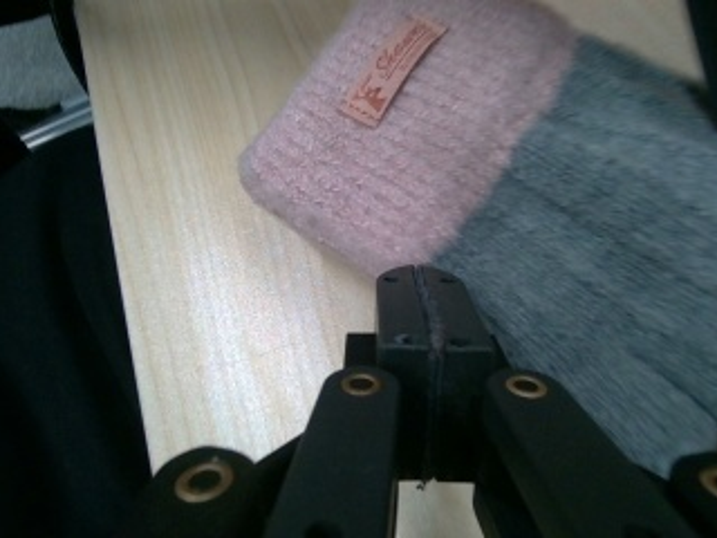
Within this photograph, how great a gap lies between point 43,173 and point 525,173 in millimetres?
275

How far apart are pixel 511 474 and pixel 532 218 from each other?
85 millimetres

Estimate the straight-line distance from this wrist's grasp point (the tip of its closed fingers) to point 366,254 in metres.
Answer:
0.029

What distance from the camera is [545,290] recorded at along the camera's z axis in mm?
121

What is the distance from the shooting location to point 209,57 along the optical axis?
0.185m

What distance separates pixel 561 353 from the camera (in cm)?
11.5

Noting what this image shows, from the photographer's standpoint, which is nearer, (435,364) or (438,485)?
(435,364)

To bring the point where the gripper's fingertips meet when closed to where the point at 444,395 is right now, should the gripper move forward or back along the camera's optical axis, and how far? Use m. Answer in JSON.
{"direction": "back", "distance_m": 0.039}

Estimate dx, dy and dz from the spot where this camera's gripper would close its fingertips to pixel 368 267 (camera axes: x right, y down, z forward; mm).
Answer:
(-8, -7, 24)

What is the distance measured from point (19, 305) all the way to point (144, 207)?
0.131 meters

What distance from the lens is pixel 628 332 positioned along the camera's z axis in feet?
0.374

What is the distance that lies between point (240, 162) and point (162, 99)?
0.049 m

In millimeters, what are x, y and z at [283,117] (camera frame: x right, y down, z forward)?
(-25, -50, 161)

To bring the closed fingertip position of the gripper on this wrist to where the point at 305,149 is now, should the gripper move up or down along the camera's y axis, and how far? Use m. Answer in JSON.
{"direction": "up", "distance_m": 0.044}

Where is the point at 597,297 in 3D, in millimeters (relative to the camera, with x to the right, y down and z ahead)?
(58, 7, 118)

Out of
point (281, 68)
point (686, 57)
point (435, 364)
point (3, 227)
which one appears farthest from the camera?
point (3, 227)

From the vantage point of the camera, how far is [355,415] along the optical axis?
63 mm

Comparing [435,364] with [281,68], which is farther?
[281,68]

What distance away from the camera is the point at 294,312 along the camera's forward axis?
5.44 inches

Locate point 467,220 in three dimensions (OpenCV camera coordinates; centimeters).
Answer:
(3.0, -1.3, 13.4)

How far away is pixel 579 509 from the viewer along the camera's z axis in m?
0.046

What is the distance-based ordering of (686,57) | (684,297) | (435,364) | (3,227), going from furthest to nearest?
(3,227), (686,57), (684,297), (435,364)

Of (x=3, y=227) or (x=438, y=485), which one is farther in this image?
(x=3, y=227)

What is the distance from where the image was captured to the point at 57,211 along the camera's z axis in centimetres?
26.6

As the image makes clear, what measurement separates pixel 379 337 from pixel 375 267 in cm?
6.0

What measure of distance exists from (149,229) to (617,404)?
143mm

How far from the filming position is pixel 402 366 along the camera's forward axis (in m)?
0.074
